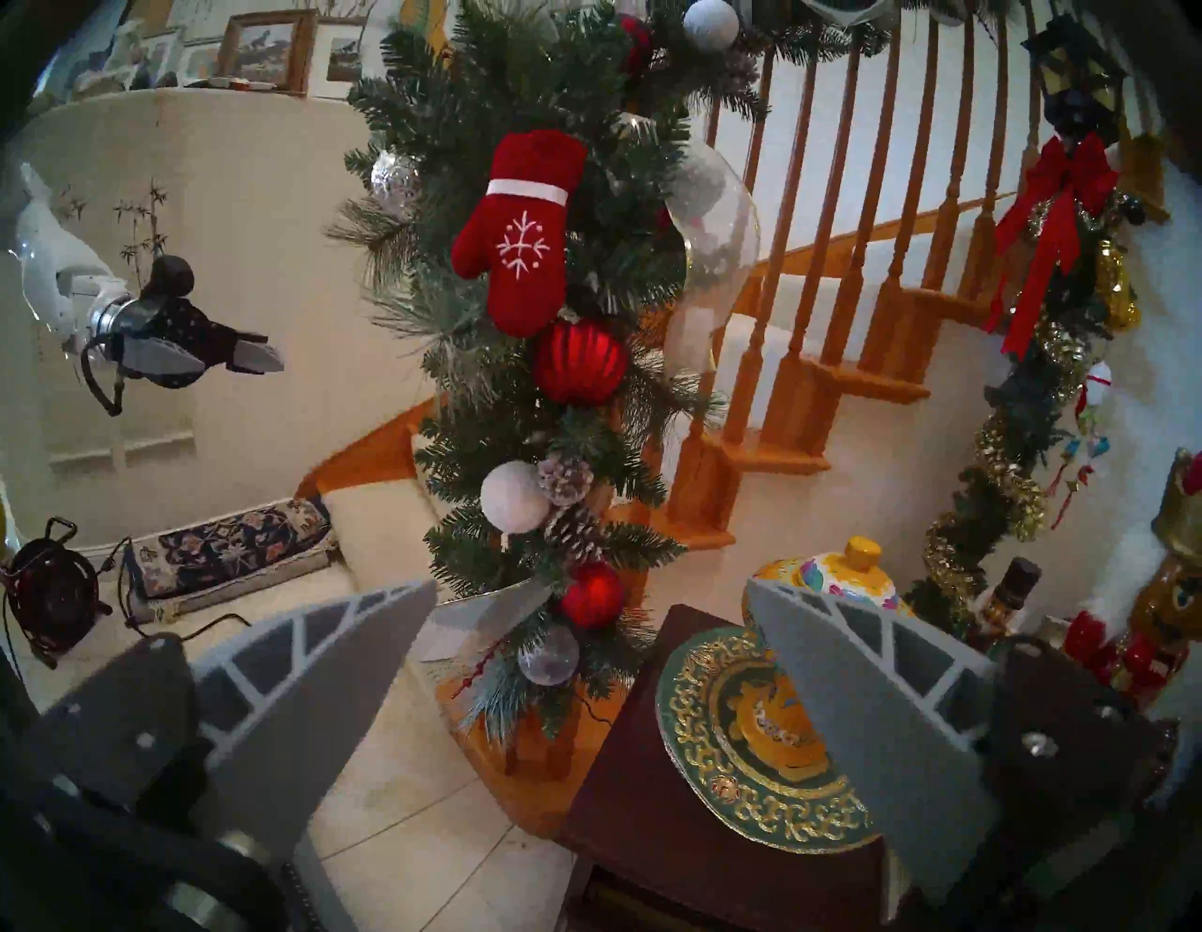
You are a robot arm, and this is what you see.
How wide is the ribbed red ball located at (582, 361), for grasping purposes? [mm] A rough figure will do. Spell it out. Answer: seventy-four millimetres
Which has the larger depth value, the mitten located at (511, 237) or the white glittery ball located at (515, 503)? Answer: the white glittery ball
